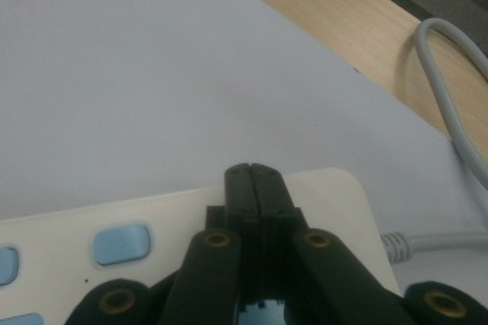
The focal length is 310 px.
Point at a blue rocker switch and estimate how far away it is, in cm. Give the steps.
Pixel: (121, 243)
Endpoints: (94, 250), (149, 238)
Size in the image = sqrt((149 - 94)^2 + (250 - 238)^2) = 56 px
Physical size: about 1.8 cm
Distance from the camera = focal length * physical size / size in the image = 310 * 1.8 / 56 = 10.0 cm
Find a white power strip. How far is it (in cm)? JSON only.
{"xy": [60, 273], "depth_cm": 9.9}
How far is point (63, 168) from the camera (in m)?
0.142
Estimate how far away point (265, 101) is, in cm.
16.7
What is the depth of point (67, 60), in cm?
16.2
